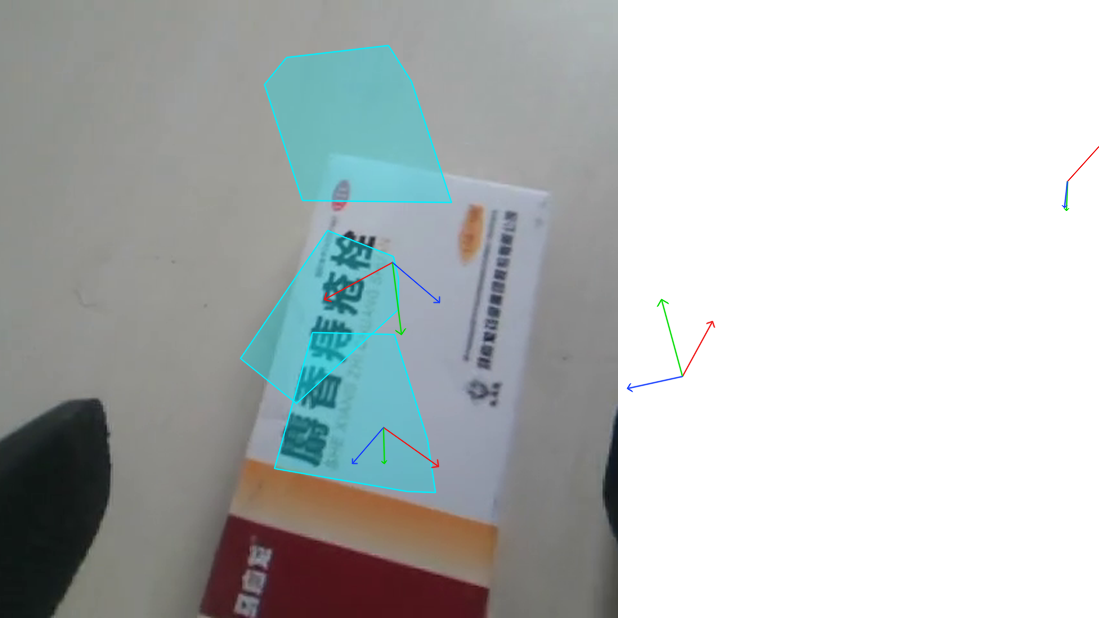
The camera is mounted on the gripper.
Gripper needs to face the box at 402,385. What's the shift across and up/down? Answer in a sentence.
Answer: To point right at the box at 402,385, I need to shift 0.008 metres right and 0.003 metres up.
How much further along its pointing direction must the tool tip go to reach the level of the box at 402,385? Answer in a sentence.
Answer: To be level with the box at 402,385, the gripper must still advance 0.019 metres.
